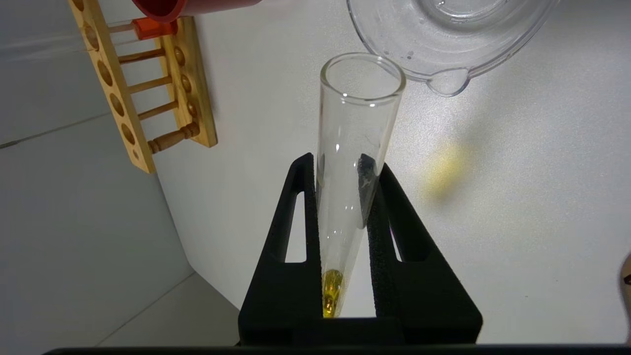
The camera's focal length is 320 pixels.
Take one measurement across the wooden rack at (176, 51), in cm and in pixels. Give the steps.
Real size ≈ 9.4 cm
Opposite edges: (103, 89), (200, 52)
Size in pixels = √((200 − 103)² + (89 − 52)²) = 104 px
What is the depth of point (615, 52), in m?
0.130
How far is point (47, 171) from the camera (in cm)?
44.8
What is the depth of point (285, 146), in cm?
29.9
